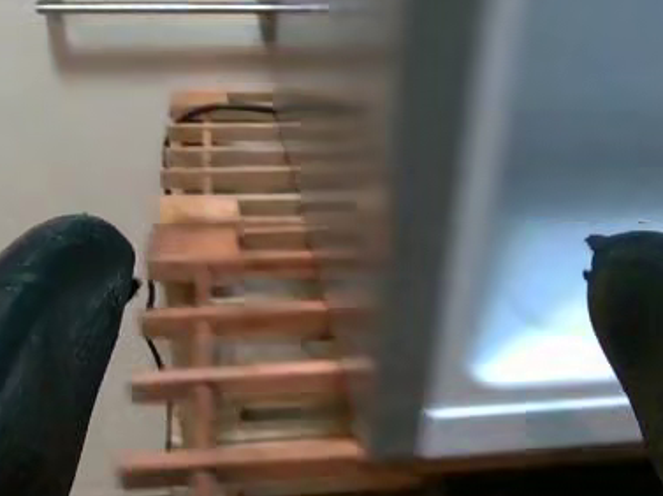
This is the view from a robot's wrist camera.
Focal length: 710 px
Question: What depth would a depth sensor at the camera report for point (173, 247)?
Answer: Depth: 39.3 centimeters.

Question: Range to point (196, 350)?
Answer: Looks like 32.5 centimeters.

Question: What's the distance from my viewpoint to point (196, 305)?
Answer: Somewhere near 37.3 centimeters.

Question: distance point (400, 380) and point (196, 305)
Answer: About 14.9 centimeters, straight-line.

